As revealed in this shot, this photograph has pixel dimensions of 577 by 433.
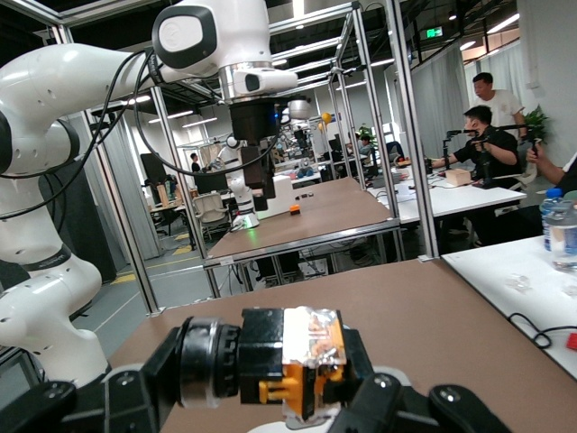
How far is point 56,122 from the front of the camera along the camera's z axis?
0.72 meters

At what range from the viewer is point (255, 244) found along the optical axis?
224.4cm

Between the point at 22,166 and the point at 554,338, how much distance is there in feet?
3.83

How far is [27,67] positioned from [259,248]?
5.322 feet

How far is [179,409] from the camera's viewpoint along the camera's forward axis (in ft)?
2.73

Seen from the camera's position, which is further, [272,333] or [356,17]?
[356,17]

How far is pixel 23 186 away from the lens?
691mm

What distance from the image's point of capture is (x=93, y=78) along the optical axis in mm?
593

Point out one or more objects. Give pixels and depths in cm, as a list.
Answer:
- switch [288,364]: 12.3 cm

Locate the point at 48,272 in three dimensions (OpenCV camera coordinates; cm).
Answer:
(-52.2, 11.8, 74.3)

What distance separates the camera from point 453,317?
0.95m

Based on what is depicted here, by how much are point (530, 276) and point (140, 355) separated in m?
1.26

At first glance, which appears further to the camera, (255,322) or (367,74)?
(367,74)

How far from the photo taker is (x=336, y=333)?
5.30 inches

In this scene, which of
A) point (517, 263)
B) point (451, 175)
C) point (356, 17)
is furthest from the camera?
point (451, 175)

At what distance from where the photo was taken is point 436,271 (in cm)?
124.8

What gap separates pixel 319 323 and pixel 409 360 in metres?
0.79

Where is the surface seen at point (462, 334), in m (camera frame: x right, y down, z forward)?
(0.429, 0.291, 0.868)
